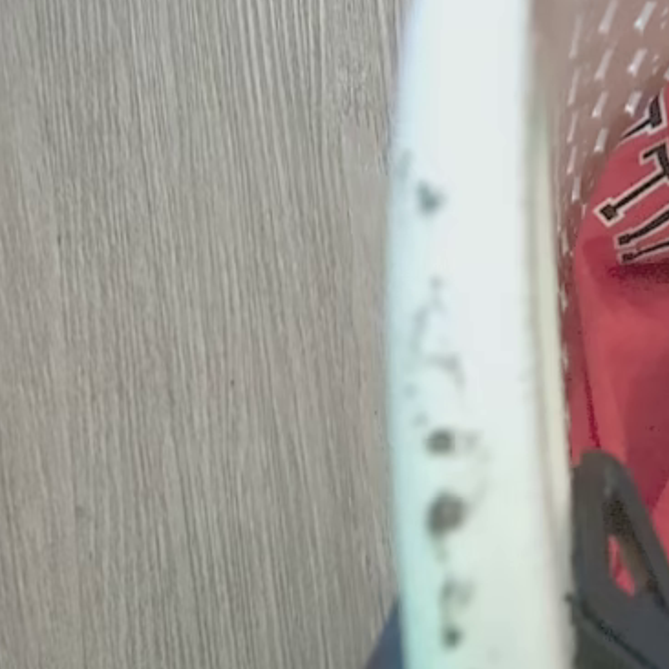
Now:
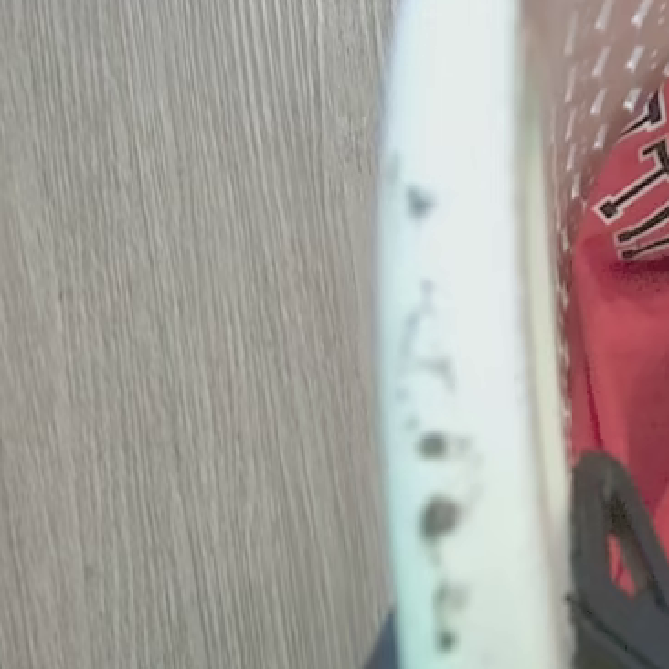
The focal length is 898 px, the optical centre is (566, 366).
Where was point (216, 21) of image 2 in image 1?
out of view
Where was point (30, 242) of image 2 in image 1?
[30, 185]
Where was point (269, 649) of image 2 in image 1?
[257, 595]
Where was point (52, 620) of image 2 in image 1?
[41, 561]
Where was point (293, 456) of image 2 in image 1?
[285, 403]
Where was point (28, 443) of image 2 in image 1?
[22, 384]
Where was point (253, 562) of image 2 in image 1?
[243, 507]
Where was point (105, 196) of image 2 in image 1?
[105, 142]
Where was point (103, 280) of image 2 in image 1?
[101, 225]
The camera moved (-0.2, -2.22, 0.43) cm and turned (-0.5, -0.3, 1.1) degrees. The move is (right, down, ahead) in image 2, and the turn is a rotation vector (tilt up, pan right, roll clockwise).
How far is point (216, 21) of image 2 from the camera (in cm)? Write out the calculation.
Same point in image 1: out of view, so can't triangulate
Depth ≈ 36.7 cm
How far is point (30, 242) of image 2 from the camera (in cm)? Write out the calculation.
Same point in image 1: (30, 185)
Lens distortion: small
Without the rotation = (30, 185) rotated by (0.5, 0.3, -1.1) degrees = (32, 188)
Shift in y = 188 - 242 = -54 px
Pixels from centre = 188 - 366 = -178 px
Depth = (focal length · move down - pixels from centre · move ahead) / shift = (898 · (-2.22) - (-178) · 0.43) / (-54) = (-1993.56 - (-76.54)) / (-54) = -1917.02 / (-54) = 35.5 cm
